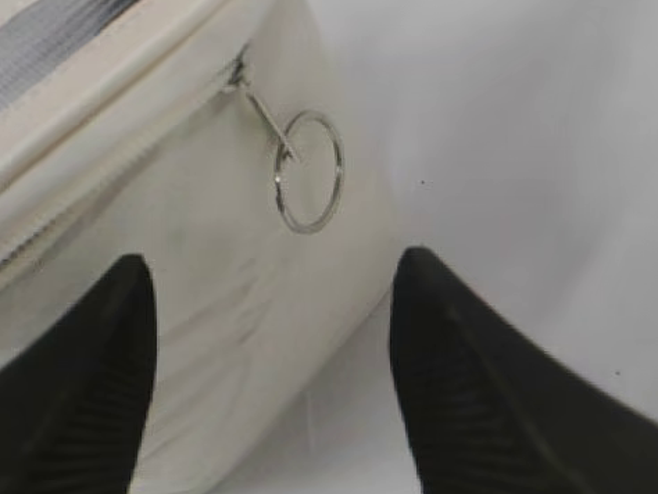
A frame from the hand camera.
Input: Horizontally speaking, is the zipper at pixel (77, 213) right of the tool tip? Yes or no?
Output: no
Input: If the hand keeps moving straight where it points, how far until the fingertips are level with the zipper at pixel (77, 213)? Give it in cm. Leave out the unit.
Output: 1
